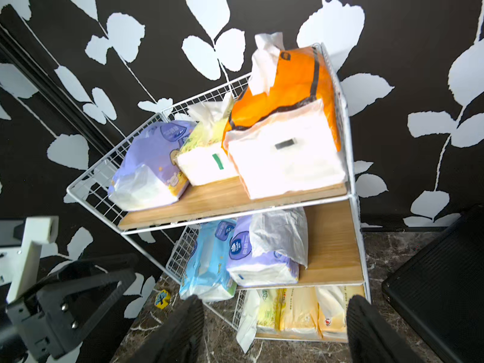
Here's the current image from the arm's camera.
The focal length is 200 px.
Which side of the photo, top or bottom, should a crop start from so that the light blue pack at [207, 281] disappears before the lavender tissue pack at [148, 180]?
Bottom
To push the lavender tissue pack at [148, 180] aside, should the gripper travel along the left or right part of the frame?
Left
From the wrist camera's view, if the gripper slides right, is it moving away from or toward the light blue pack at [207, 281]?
Away from
